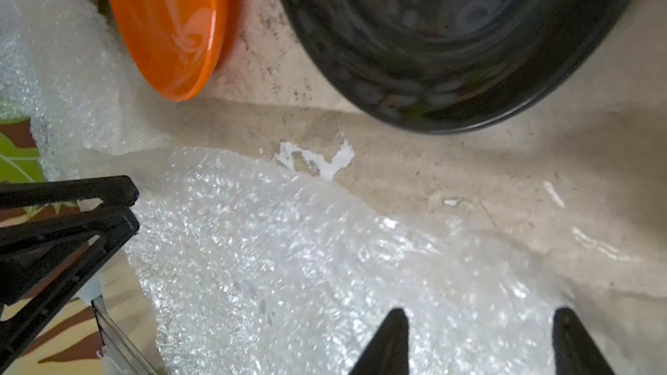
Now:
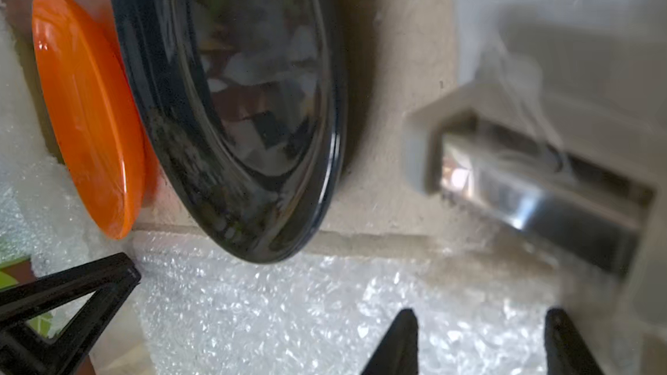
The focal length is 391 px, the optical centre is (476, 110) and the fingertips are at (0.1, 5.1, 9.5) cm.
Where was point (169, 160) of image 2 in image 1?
[297, 0]
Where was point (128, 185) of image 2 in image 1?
[217, 36]
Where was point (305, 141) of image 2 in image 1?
out of view
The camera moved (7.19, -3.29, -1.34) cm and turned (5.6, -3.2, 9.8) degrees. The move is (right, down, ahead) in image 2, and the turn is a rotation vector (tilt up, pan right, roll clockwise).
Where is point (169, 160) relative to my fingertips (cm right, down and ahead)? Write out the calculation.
In image 1: (297, 0)
Lens distortion: small
Corrected for the turn = (297, 0) rotated by (-5.6, 3.2, -9.8) degrees = (314, 71)
Parallax in x = 314 - 169 = 145 px
Pixels from centre = 314 - 476 = -162 px
Depth = (focal length * move right - pixels from centre * move ahead) / parallax = (391 * 7.19 - (-162) * (-1.34)) / 145 = (2811.29 - 217.08) / 145 = 2594.21 / 145 = 17.9 cm
Right of the camera: about -14.1 cm
Down from the camera: about 2.1 cm
From the fingertips = (right, down, depth) - fingertips = (-14.1, 2.1, 17.9) - (0.1, 5.1, 9.5) = (-14.2, -3.0, 8.4) cm
Would the fingertips close on that exact spot? no
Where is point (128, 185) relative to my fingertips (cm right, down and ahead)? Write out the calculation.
In image 1: (217, 36)
Lens distortion: small
Corrected for the turn = (217, 36) rotated by (-5.6, 3.2, -9.8) degrees = (244, 118)
Parallax in x = 244 - 128 = 116 px
Pixels from centre = 244 - 476 = -232 px
Depth = (focal length * move right - pixels from centre * move ahead) / parallax = (391 * 7.19 - (-232) * (-1.34)) / 116 = (2811.29 - 310.88) / 116 = 2500.41 / 116 = 21.6 cm
Right of the camera: about -19.3 cm
Down from the camera: about 3.9 cm
From the fingertips = (right, down, depth) - fingertips = (-19.3, 3.9, 21.6) - (0.1, 5.1, 9.5) = (-19.4, -1.2, 12.1) cm
Would the fingertips close on that exact spot? no
